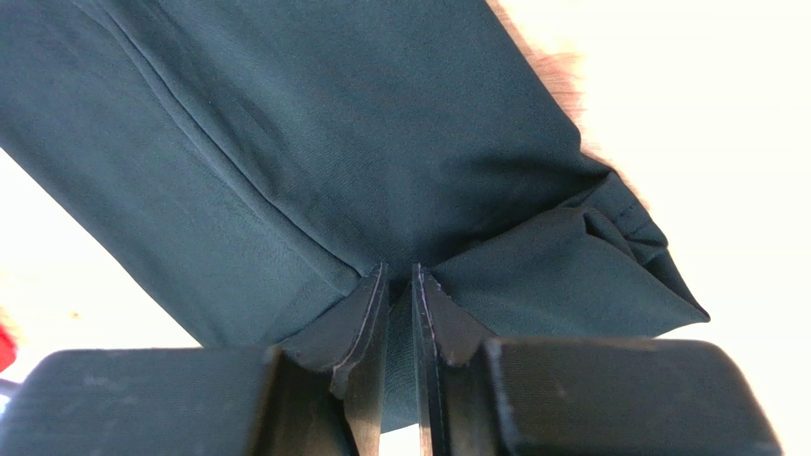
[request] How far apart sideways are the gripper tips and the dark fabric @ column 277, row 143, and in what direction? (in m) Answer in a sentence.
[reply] The left/right displacement of the dark fabric @ column 277, row 143 relative to the tool tip is 0.047 metres to the left.
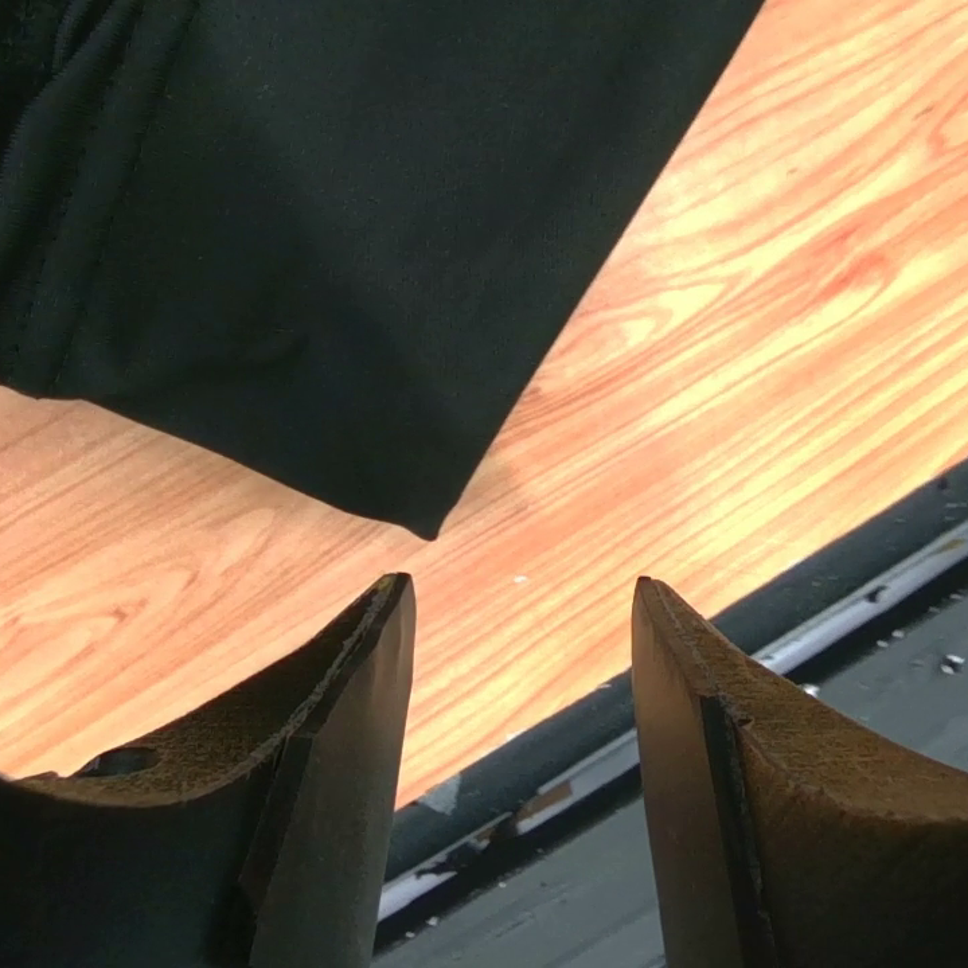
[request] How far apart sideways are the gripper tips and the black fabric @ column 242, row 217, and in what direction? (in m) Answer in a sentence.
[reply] The left/right displacement of the black fabric @ column 242, row 217 relative to the tool tip is 0.045 metres to the left.
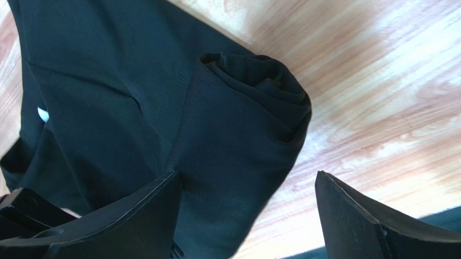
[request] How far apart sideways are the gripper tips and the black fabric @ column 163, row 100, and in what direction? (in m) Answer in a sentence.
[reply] The left/right displacement of the black fabric relative to the tool tip is 0.057 metres to the left.
